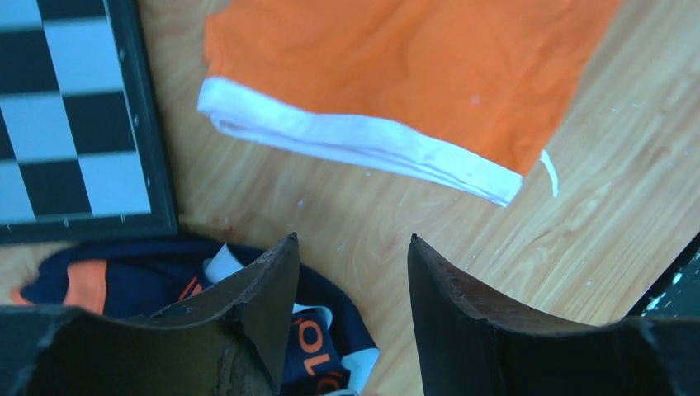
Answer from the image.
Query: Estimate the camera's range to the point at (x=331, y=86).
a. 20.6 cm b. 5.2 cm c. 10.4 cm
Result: a.
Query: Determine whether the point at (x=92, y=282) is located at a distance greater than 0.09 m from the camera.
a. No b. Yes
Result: b.
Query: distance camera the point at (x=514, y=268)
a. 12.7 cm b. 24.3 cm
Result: b.
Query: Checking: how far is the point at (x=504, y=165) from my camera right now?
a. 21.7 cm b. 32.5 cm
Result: a.
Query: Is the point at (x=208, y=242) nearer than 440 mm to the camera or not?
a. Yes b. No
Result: a.
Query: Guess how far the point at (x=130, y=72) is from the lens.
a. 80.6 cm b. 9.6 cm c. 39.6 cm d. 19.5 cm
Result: d.
